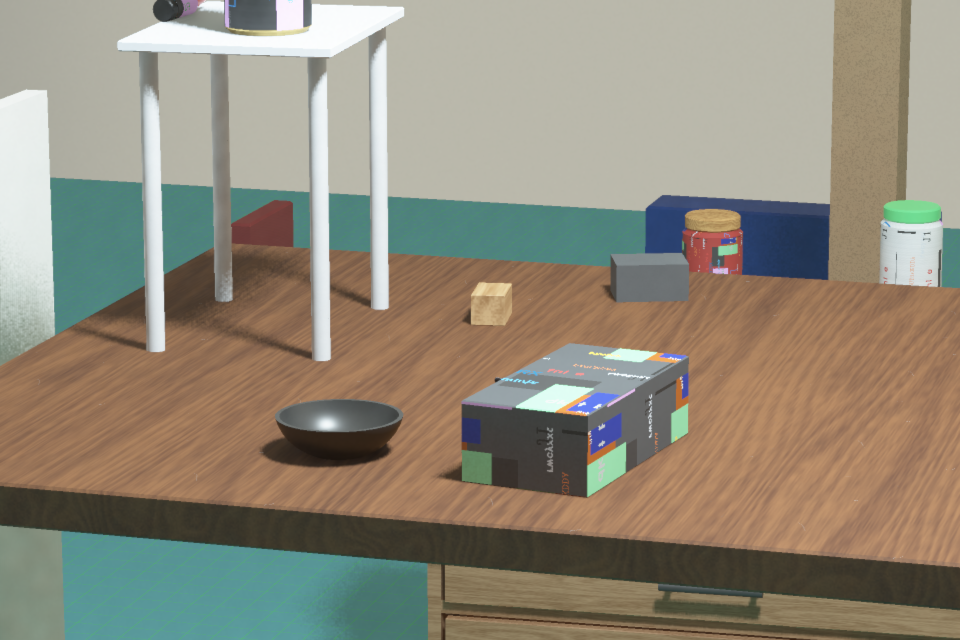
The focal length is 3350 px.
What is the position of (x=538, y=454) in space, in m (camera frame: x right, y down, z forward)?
(0.038, 0.087, 2.176)

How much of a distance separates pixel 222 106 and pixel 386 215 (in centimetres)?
15.8

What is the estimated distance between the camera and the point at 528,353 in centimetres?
254.7

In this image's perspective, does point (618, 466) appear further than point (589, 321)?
No

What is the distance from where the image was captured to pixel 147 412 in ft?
7.810

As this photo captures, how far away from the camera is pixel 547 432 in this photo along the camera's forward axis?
2.170 meters

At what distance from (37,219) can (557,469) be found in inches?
36.66

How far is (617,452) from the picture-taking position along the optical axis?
220.7 cm

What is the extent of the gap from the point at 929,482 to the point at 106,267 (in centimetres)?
457.3

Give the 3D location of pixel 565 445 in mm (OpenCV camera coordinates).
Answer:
(55, 81, 2166)

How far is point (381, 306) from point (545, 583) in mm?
1136

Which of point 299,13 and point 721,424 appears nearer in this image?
point 721,424

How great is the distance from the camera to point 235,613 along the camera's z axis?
453.2 cm

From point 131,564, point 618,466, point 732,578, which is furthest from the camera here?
point 131,564

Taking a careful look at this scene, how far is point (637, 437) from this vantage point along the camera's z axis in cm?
223.6

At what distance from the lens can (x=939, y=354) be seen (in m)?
2.541

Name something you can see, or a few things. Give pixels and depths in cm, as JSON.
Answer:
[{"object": "box", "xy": [574, 419], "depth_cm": 216.0}, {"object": "block", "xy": [491, 304], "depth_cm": 263.2}]

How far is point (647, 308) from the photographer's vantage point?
8.835 ft
